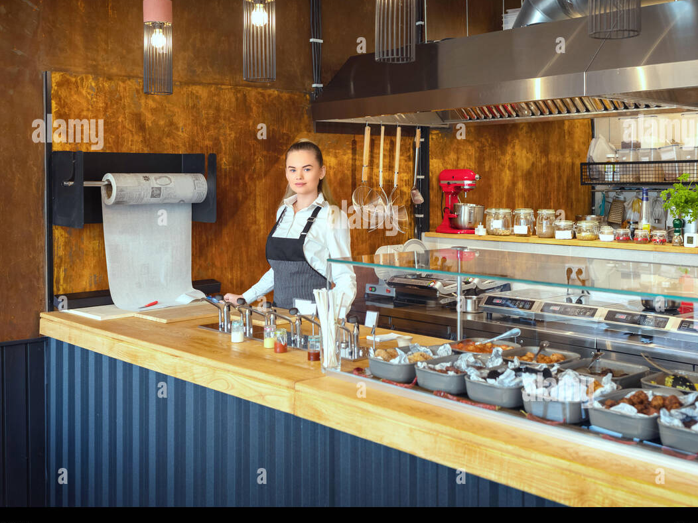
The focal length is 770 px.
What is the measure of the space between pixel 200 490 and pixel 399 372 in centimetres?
105

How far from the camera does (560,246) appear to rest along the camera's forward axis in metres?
4.75

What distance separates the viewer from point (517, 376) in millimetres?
1893

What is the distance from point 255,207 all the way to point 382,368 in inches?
89.6

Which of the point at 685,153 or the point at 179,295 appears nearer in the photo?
the point at 179,295

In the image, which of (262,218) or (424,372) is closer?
(424,372)

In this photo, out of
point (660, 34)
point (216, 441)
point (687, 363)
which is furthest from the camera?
point (660, 34)

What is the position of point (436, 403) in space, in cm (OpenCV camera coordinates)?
(22, 36, 196)

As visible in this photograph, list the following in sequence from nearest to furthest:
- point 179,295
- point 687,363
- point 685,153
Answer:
point 687,363 → point 179,295 → point 685,153

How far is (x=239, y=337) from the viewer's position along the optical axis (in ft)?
9.28

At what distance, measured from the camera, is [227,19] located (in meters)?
4.10

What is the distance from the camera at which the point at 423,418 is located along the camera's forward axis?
186cm

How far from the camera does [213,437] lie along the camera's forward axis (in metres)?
2.66

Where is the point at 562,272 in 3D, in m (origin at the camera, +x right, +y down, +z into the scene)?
(0.55, 0.03, 1.97)

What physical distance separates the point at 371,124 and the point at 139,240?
1.78 m

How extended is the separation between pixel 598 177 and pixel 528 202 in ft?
2.11

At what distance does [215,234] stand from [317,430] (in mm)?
2025

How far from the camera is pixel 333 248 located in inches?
125

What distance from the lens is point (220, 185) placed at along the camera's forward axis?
4.08 metres

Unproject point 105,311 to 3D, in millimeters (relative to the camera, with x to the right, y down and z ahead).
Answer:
(-1081, 224, 3451)

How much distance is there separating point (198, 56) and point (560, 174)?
3.28 meters

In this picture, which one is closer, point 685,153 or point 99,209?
point 99,209
